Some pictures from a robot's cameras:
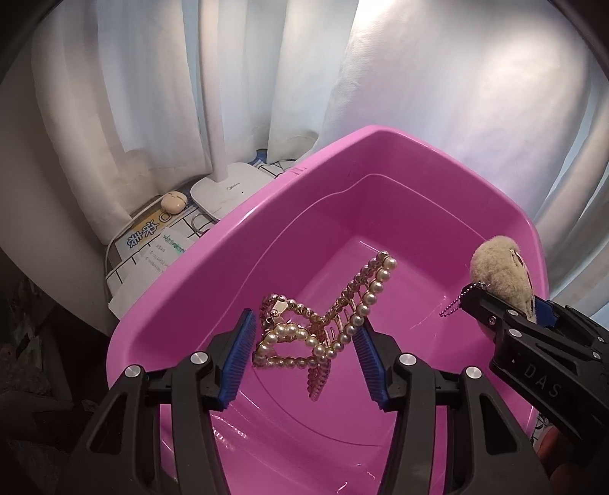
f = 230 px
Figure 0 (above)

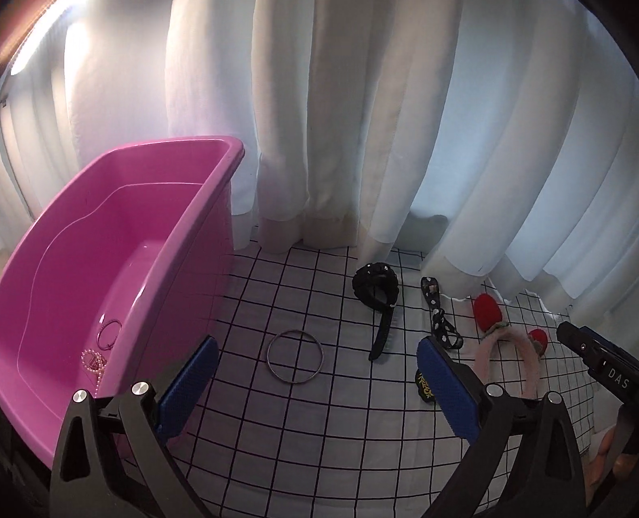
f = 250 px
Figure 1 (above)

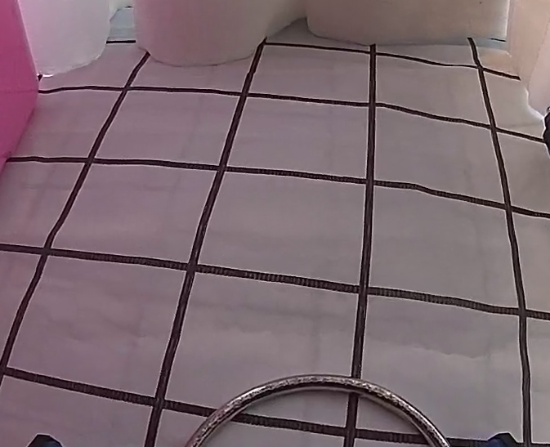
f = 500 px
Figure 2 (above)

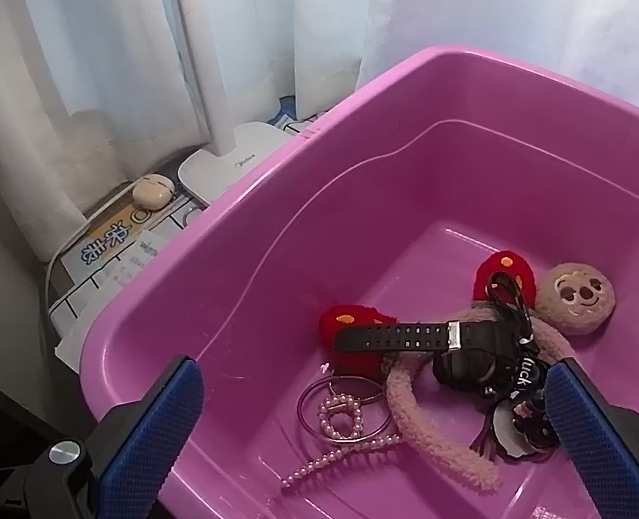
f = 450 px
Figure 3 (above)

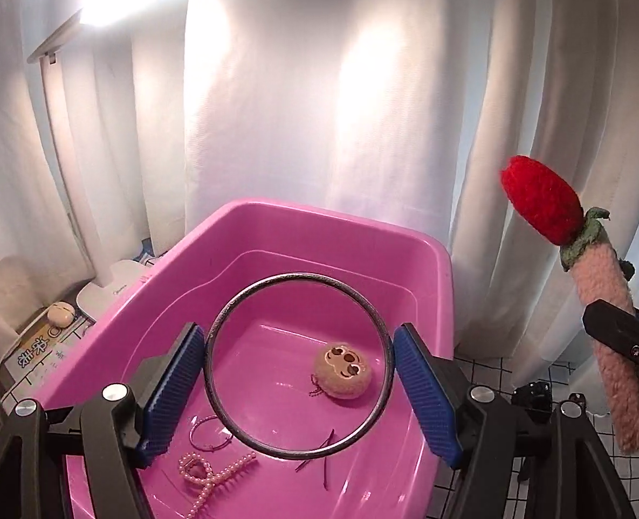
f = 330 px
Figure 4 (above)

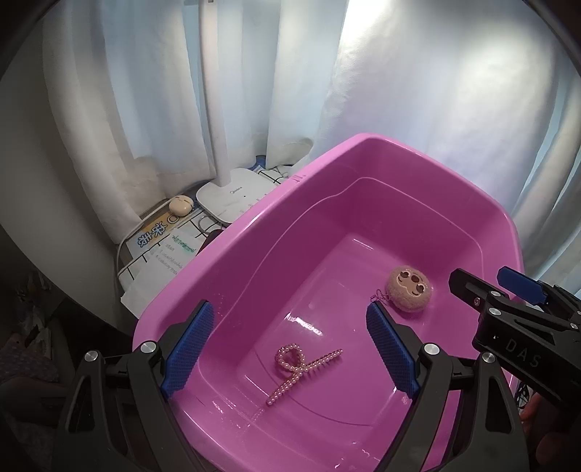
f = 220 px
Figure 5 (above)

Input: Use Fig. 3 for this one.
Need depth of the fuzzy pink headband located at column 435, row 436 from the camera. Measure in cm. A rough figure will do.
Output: 27 centimeters
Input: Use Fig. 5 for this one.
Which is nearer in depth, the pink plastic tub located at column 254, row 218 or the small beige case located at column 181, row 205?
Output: the pink plastic tub
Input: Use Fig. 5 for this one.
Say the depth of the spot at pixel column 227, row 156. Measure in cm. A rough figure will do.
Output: 40 centimeters
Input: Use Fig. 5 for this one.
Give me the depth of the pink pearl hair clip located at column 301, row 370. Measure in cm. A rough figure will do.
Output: 23 centimeters
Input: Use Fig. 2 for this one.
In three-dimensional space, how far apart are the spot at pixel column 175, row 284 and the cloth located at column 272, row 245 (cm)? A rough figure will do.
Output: 3 centimeters
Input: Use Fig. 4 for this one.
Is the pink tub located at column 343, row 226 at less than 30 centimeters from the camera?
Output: no
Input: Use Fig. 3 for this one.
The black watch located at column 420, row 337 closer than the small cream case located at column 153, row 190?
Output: yes
